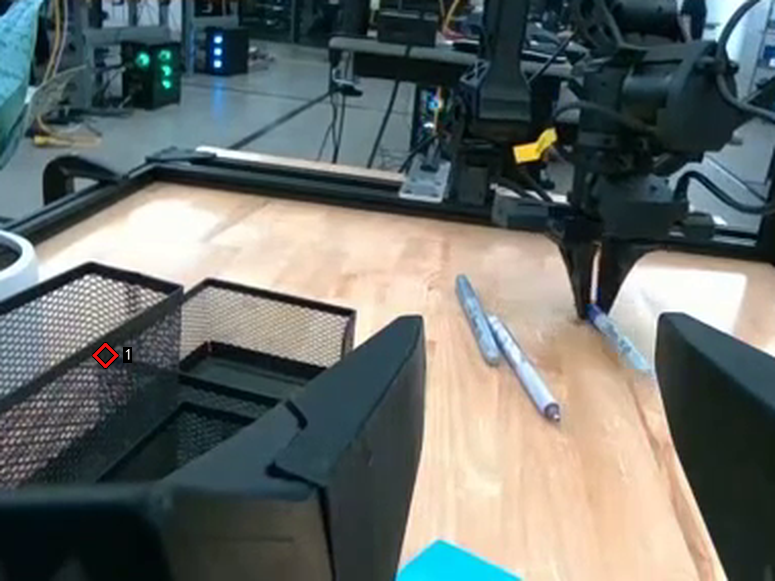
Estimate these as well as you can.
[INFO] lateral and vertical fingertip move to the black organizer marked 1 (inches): left 7.5, then down 4.5
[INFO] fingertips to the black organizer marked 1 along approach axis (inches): 7.1
